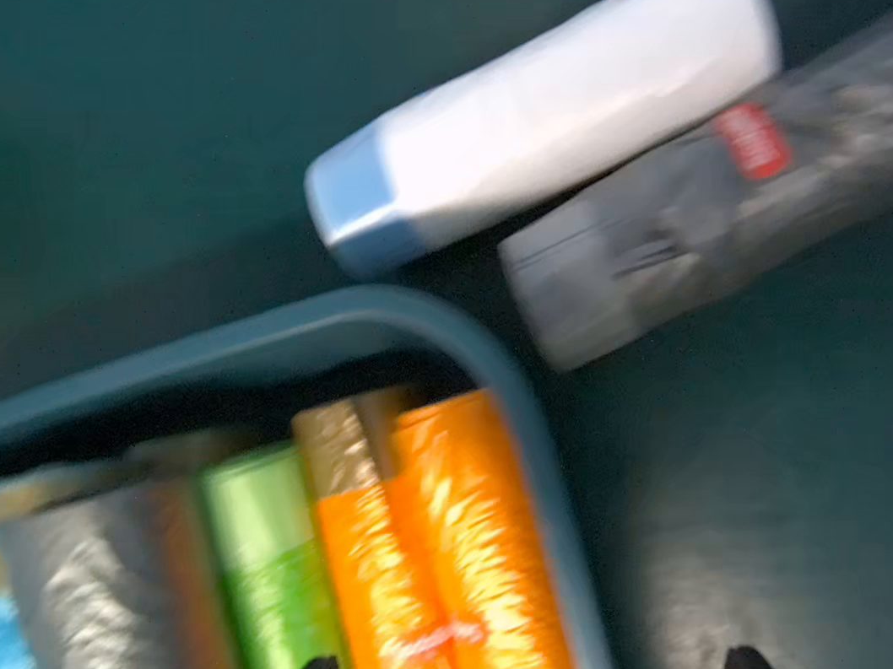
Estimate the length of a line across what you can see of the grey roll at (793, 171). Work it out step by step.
Real span ≈ 4.5 cm
Edge pixels: (752, 91), (827, 236)
Span in the image = √((827 - 752)² + (236 - 91)²) = 163 px
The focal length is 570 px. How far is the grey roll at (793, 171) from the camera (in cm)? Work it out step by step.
Distance from the camera = focal length × real span / span in the image = 570 × 4.5 / 163 = 15.7 cm
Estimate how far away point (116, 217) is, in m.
0.27
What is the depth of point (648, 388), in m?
0.21
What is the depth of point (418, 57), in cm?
22.8
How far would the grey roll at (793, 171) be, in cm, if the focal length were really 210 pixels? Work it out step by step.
Distance from the camera = focal length × real span / span in the image = 210 × 4.5 / 163 = 5.8 cm
